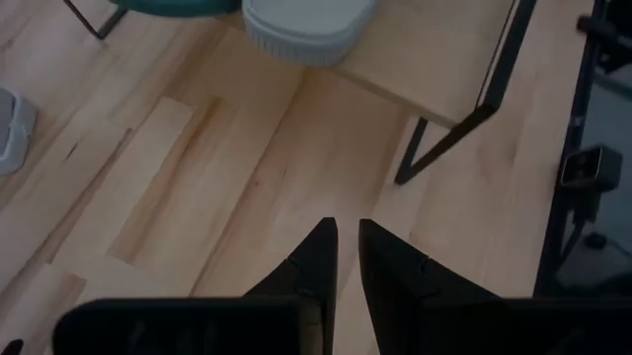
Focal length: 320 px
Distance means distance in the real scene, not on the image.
**What's the distance between the spot at column 200, row 190 and the spot at column 44, row 232?**
15.5 centimetres

**Work out how far the spot at column 156, row 163 is from the camera's viewpoint.**
34.7 centimetres

**Tell me the distance between the spot at column 454, row 313 and the spot at column 284, row 16.**
19.7 centimetres

**How distant is the spot at column 138, row 95 from the spot at column 248, row 82?**
12.6 centimetres

**From the camera's point of view, is the spot at column 284, row 16 or the spot at column 454, row 313 farther away?**
the spot at column 284, row 16

**whether the spot at column 44, row 232 is farther from the viewer than the spot at column 138, row 95
Yes or no?**
no

**From where this photo was taken, how far away is the spot at column 248, row 82?**
38.5 centimetres

